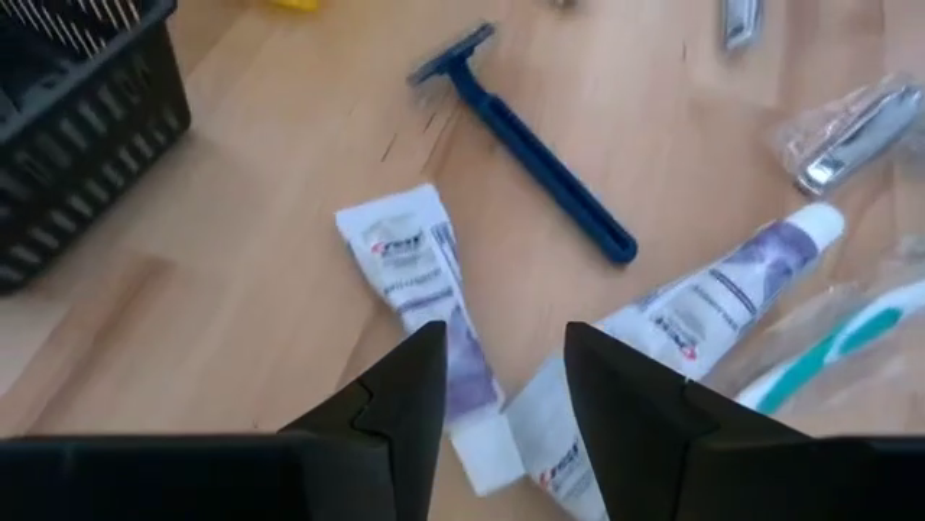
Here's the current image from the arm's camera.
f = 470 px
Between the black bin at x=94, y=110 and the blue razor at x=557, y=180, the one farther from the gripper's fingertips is the black bin.
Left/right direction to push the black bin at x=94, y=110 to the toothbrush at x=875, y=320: right.
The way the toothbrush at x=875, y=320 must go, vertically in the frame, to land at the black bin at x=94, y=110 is up.
